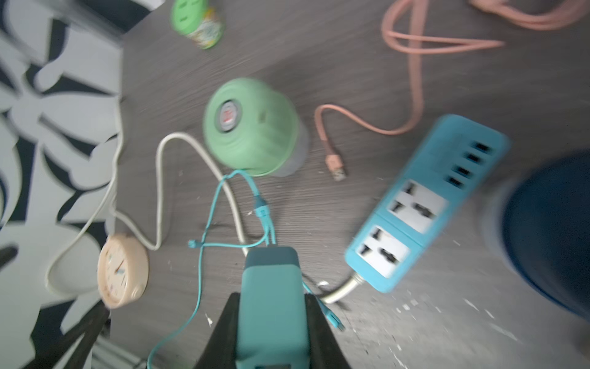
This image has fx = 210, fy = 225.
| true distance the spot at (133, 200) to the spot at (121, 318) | 9.6 inches. |
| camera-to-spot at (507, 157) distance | 7.1 inches. |
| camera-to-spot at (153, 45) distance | 18.4 inches. |
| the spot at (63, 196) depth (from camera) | 18.5 inches. |
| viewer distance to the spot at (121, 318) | 17.7 inches. |
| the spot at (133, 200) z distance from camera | 18.1 inches. |
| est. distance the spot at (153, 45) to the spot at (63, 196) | 15.0 inches. |
